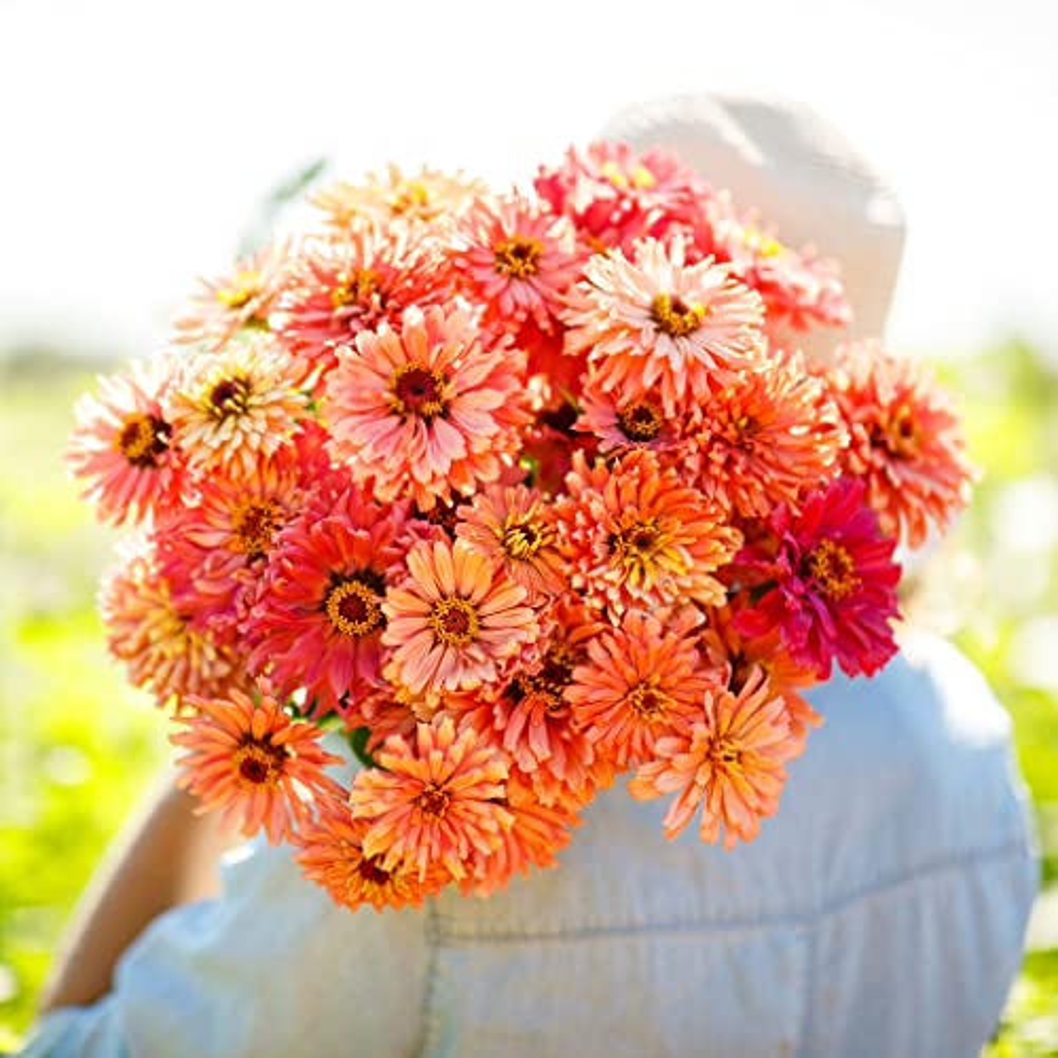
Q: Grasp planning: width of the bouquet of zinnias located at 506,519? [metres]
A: Maybe 0.373 metres.
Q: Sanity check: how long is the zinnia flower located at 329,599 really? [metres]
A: It measures roughly 0.097 metres.
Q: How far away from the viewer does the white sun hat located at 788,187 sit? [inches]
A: 47.9 inches or so.
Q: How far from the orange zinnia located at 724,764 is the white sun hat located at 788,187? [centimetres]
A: The distance is about 43.6 centimetres.
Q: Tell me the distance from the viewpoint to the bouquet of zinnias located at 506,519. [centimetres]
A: Its depth is about 90.3 centimetres.
